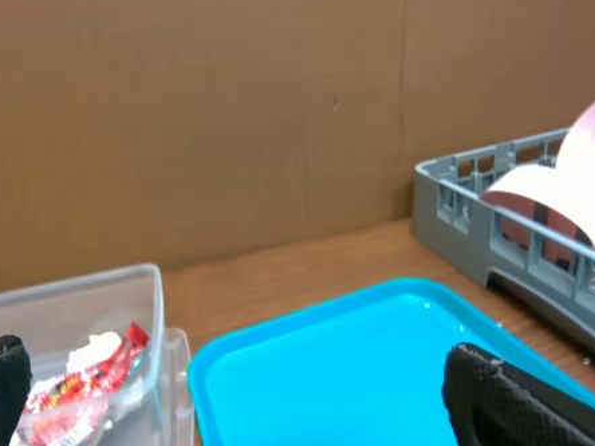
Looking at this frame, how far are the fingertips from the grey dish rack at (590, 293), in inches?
16.5 inches.
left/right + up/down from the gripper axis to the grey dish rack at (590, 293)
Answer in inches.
12.1 inches right, then 6.4 inches down.
